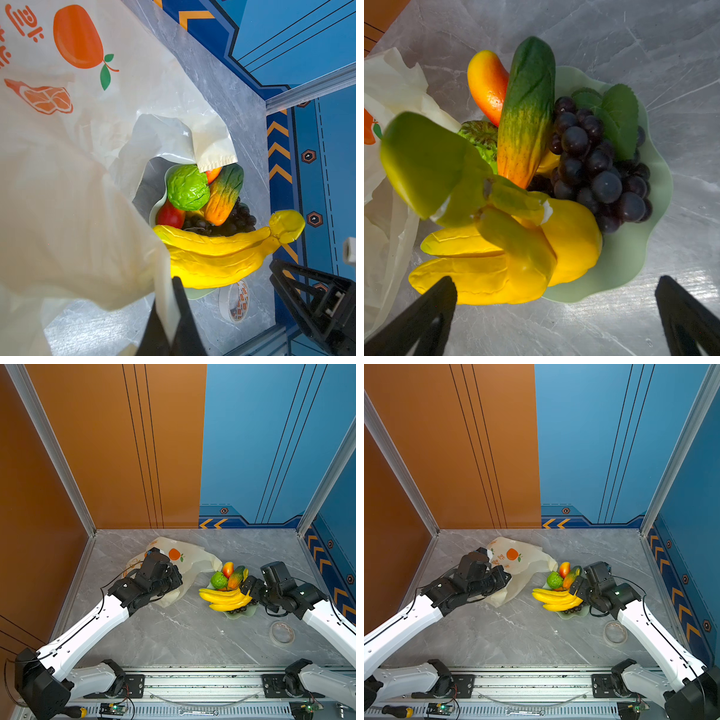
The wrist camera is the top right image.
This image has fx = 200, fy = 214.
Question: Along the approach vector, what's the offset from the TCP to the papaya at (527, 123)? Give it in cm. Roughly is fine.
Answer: 10 cm.

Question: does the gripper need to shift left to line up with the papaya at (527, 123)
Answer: Yes.

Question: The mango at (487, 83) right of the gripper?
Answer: No.

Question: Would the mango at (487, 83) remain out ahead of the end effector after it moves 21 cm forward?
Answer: No.

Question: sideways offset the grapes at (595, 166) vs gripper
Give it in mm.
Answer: Right: 26 mm.

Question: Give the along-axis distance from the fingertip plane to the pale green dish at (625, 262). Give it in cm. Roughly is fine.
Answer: 7 cm.

